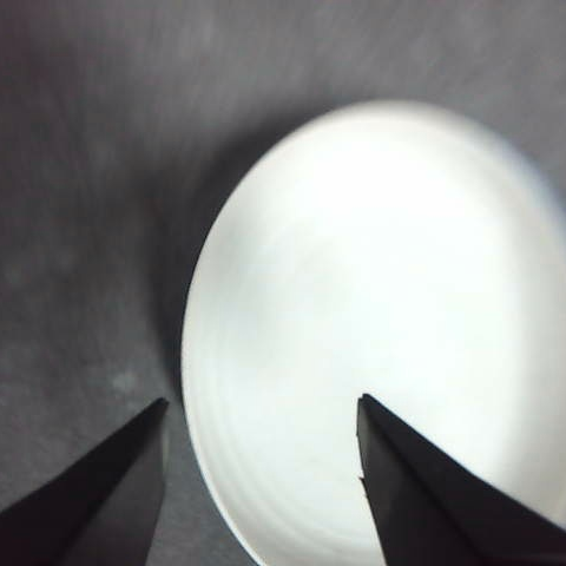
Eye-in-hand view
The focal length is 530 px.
What about the white plate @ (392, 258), within 10 cm of the jaw tips? Return a boolean.
False
